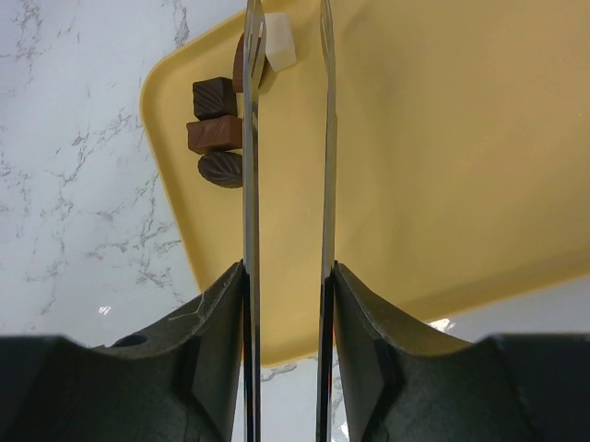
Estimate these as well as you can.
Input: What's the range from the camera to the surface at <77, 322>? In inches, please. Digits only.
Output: 11
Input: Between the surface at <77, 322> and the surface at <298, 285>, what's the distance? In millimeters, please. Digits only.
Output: 192
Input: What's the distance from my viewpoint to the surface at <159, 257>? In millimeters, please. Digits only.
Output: 267
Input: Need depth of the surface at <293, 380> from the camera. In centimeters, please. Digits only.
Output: 24
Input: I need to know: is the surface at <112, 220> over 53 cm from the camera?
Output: No.
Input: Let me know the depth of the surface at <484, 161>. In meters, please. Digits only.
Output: 0.20
